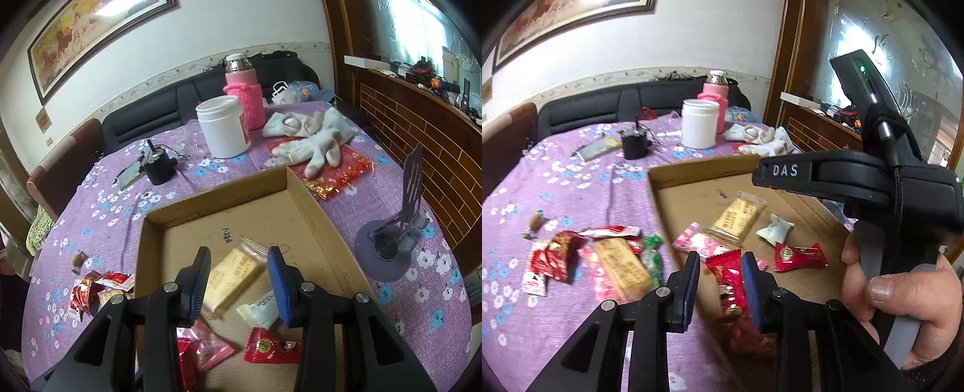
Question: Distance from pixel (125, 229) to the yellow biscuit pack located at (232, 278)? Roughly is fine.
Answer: 221 mm

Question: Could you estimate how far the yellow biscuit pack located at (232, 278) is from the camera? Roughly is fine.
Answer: 171 mm

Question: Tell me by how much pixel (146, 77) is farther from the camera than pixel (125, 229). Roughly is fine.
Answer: 912 mm

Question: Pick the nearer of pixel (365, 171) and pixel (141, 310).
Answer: Pixel (141, 310)

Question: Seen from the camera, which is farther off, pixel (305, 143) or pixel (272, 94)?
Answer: Pixel (272, 94)

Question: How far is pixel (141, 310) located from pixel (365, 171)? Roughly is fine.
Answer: 295 mm

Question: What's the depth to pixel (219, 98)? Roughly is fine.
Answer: 328 mm

